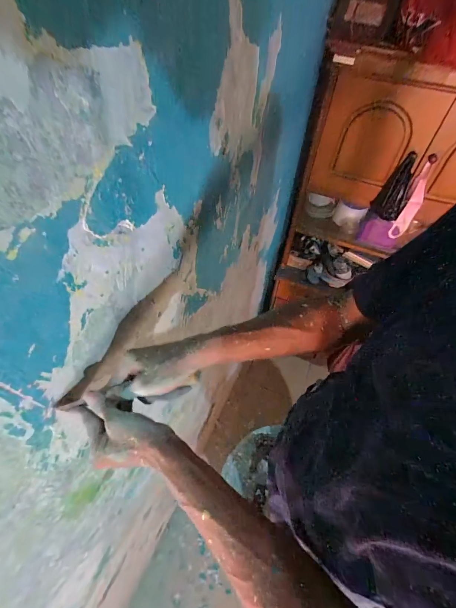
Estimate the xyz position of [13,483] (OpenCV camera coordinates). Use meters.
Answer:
(-0.252, 0.211, 0.345)

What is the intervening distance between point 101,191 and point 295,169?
3.463 feet

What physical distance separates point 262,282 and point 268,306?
172mm

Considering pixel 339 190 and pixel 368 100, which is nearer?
pixel 368 100

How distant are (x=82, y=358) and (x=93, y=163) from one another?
234 millimetres

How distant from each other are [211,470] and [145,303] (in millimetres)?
263

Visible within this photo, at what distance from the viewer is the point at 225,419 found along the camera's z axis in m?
1.958

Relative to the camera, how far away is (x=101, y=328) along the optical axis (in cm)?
39.5

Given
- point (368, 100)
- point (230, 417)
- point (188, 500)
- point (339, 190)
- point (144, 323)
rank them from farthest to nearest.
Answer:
point (230, 417) > point (339, 190) > point (368, 100) > point (144, 323) > point (188, 500)

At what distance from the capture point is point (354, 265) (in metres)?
1.524

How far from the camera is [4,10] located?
0.592 feet

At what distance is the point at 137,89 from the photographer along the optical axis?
297 mm

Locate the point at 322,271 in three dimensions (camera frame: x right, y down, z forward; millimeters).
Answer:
(498, -171, 1548)

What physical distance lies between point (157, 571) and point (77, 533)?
135.4cm

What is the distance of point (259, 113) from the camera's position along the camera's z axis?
2.316ft

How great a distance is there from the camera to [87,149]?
26.7 centimetres

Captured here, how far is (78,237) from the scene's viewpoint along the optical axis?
0.296m

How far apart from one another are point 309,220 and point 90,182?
4.567 ft

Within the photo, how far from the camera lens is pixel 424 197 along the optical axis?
1.100m

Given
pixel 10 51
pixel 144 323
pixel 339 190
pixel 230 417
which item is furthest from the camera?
pixel 230 417

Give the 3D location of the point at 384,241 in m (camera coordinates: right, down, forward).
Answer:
(0.756, -0.304, 1.418)

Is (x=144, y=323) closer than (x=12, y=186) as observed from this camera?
No

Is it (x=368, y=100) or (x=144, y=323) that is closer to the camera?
(x=144, y=323)
